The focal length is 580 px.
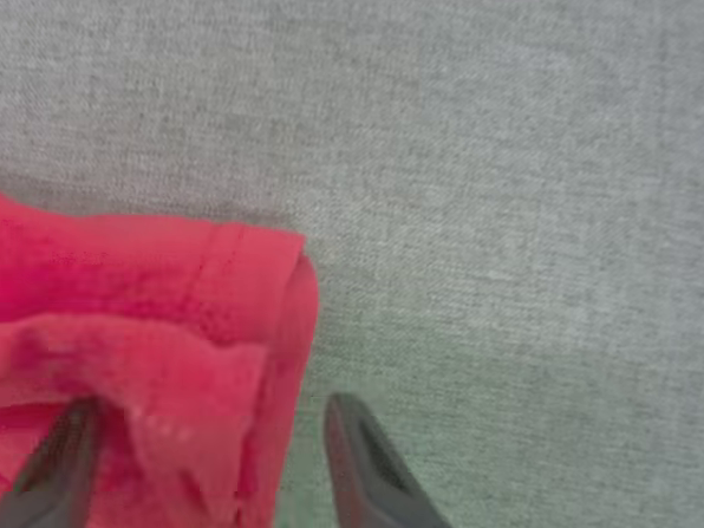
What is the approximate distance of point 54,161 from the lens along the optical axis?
127mm

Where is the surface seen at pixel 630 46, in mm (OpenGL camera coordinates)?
(63, 50, -159)

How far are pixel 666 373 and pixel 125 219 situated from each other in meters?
0.126

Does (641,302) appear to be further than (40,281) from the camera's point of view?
Yes

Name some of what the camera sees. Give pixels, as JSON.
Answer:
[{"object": "rumpled hem", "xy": [289, 359]}]

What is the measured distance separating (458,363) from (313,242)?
0.043 meters

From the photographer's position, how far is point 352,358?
0.136 metres

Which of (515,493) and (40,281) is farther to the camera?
(515,493)

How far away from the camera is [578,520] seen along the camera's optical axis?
143mm

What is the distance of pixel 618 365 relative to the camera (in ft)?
0.486

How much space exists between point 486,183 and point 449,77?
0.086 feet

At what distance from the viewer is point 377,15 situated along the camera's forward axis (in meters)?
0.147

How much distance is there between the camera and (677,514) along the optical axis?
5.81 inches

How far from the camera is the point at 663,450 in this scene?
0.487 ft

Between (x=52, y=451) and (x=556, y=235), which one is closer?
(x=52, y=451)

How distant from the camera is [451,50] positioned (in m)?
0.149

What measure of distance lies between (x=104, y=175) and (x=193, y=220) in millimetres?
28

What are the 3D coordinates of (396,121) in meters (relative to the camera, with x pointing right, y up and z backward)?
(0.009, 0.033, -0.144)
